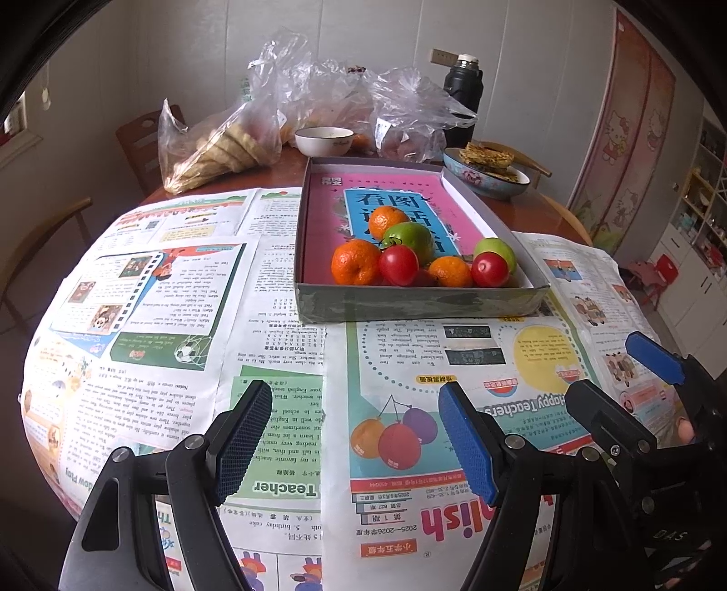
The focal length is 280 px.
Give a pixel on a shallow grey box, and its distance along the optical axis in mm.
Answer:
(409, 305), 209 mm

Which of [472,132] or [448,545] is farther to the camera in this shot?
[472,132]

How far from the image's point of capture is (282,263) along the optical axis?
0.860 feet

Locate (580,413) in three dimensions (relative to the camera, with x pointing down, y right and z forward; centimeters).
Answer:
(4.6, 10.1, 9.2)

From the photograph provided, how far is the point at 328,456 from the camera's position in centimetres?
14.7

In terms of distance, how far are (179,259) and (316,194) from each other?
196mm

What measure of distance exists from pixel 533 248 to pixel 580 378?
0.718ft

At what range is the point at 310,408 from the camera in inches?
6.60

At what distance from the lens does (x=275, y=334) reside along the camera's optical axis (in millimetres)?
204

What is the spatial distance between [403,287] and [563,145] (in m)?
1.635

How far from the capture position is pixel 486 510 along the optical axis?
0.124 meters

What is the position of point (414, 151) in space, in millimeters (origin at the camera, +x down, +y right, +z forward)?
(-310, 108, 473)

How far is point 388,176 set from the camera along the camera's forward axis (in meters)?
0.414

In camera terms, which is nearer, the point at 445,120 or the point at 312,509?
the point at 312,509

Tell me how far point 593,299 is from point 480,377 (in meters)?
0.253

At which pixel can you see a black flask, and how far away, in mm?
[462,98], 507 mm

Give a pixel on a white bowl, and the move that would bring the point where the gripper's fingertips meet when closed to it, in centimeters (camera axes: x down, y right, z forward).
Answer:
(324,140), offset (-33.4, -6.0, 29.5)

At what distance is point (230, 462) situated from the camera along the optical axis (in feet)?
0.225

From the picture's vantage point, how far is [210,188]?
389mm

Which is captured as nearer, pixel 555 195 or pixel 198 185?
pixel 198 185
